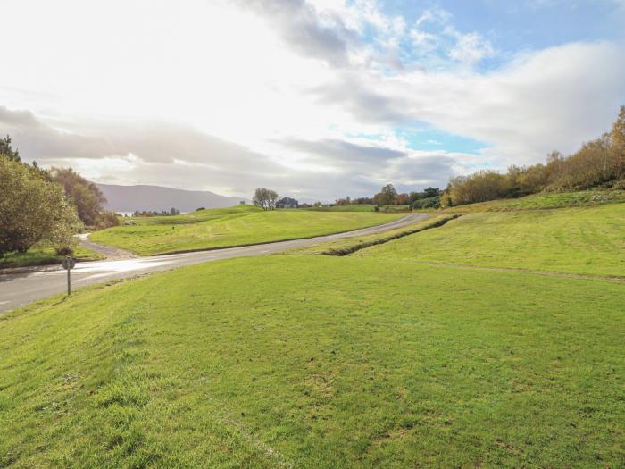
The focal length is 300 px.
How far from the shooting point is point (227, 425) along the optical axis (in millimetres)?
5273

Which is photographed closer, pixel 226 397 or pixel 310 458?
pixel 310 458

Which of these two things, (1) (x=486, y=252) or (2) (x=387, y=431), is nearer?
(2) (x=387, y=431)

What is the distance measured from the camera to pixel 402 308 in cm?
1127

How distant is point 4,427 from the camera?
577 cm

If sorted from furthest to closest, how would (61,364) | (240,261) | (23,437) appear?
(240,261), (61,364), (23,437)

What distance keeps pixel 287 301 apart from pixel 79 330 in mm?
7723

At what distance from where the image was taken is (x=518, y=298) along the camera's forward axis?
1227 centimetres

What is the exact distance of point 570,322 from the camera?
9625 millimetres

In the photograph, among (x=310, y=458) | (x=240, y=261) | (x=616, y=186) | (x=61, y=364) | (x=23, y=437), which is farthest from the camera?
(x=616, y=186)

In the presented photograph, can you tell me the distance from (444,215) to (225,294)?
7175 cm

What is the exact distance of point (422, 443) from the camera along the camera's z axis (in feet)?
16.0

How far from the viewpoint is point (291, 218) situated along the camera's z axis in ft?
259

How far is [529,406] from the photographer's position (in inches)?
225

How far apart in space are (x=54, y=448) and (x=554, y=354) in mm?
10916

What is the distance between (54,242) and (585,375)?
44142 mm

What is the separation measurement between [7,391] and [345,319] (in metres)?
9.08

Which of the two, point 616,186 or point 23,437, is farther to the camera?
point 616,186

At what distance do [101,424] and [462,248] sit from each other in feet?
110

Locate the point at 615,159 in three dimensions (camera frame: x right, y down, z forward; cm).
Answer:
(6805, -1684, 6675)

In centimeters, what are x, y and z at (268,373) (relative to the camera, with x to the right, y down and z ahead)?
(-103, 324, 693)

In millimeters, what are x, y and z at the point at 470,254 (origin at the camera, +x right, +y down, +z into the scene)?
(15332, 1900, 28766)

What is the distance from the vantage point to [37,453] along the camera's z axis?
197 inches
